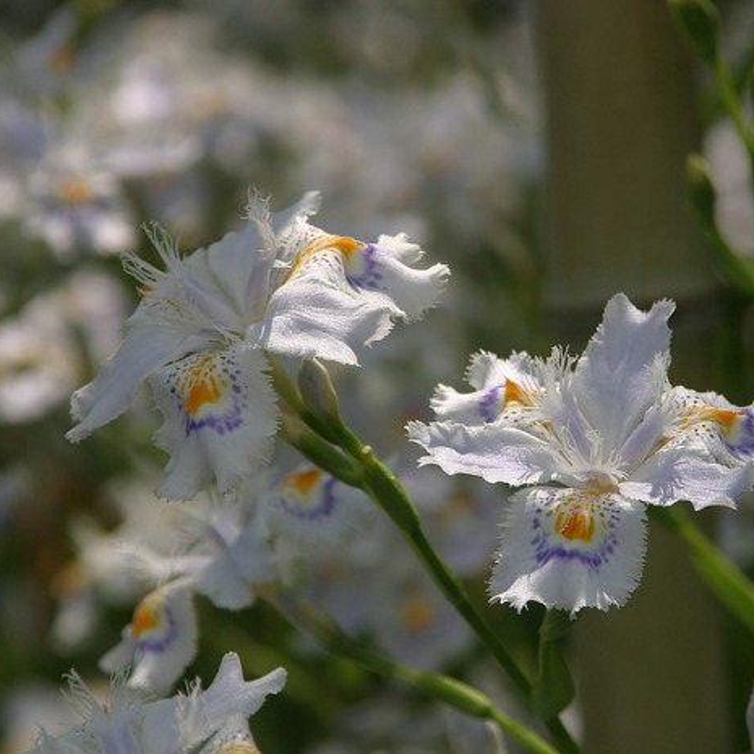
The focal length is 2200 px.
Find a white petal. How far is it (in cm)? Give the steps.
Pixel: (569, 550)
Edge pixels: (496, 561), (644, 537)
Apparent size = √((644 − 496)² + (561 − 537)²) = 150 px
True size ≈ 1.9 cm
Distance from the camera = focal length × true size ÷ apparent size = 2200 × 1.9 ÷ 150 = 27.9 cm
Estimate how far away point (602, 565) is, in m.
0.272
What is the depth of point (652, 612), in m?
0.331
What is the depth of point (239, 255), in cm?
30.3
